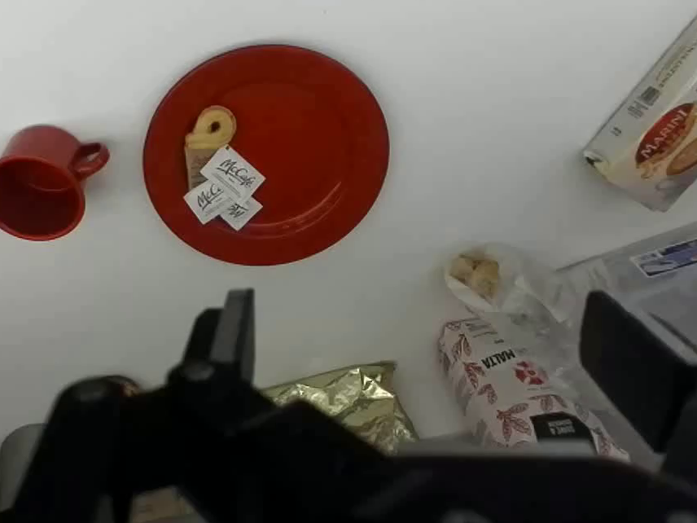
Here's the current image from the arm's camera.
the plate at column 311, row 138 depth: 0.617 m
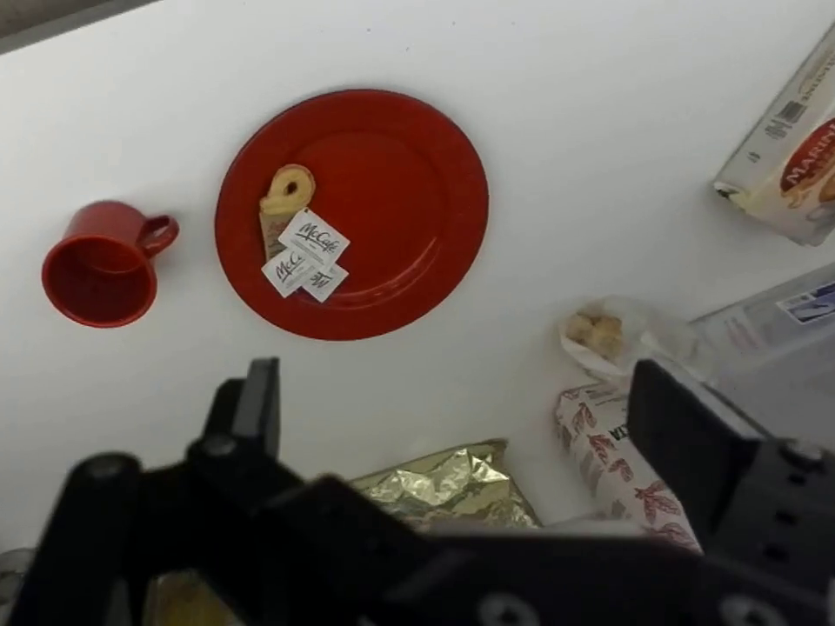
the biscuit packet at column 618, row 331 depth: 0.643 m
